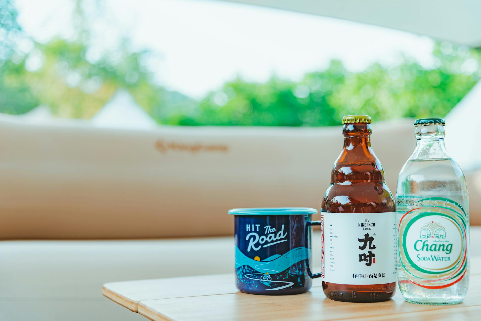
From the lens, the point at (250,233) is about 74 cm away.
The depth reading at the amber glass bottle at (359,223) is 67 cm.
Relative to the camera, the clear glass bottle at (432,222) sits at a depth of 65 cm.
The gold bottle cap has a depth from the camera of 69 cm.
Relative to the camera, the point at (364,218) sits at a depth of 67 cm.
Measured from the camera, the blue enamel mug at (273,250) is 73 cm away.
